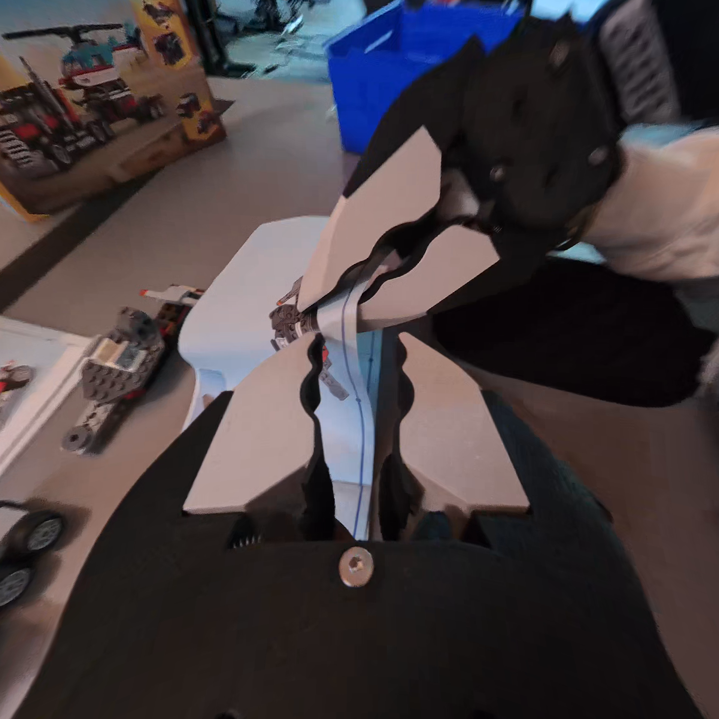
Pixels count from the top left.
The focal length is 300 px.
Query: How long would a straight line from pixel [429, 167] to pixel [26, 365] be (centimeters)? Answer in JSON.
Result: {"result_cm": 31.5}
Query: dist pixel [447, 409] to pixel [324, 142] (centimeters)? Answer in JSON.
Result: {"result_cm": 46.3}
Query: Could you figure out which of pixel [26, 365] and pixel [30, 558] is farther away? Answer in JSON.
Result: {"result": "pixel [26, 365]"}
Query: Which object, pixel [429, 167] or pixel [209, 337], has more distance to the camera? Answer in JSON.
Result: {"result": "pixel [209, 337]"}
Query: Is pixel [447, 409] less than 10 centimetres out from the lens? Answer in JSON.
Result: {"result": true}
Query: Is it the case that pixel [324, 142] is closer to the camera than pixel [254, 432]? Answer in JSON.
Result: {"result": false}
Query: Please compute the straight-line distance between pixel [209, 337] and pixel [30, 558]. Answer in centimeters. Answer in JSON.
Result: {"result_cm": 15.3}
